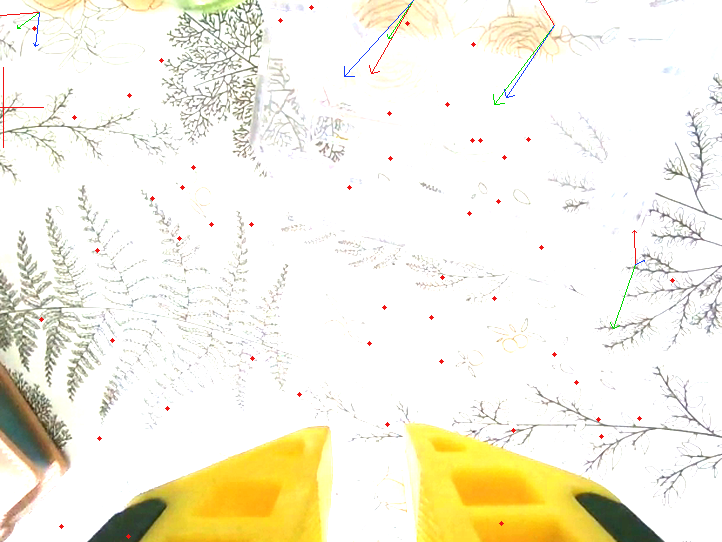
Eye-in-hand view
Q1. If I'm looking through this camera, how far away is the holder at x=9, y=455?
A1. about 7.5 in

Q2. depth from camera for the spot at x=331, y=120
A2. about 6.6 in

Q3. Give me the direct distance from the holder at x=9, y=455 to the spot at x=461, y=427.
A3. about 7.3 in

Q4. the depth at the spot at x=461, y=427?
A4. about 6.5 in

